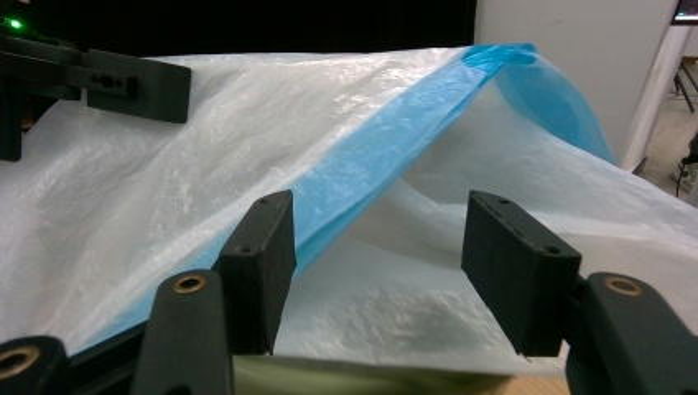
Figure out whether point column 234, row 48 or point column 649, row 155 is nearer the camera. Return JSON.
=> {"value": "point column 234, row 48"}
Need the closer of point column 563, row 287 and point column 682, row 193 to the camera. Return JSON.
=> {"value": "point column 563, row 287"}
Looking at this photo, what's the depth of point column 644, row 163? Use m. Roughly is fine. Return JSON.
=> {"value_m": 2.1}
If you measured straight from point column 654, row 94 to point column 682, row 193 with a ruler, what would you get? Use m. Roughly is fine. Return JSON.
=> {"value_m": 0.5}
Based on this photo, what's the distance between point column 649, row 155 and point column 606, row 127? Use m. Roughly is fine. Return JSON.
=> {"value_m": 1.0}
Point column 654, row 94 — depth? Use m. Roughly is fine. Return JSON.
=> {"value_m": 1.6}
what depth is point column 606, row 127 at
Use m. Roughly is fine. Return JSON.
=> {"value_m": 1.5}
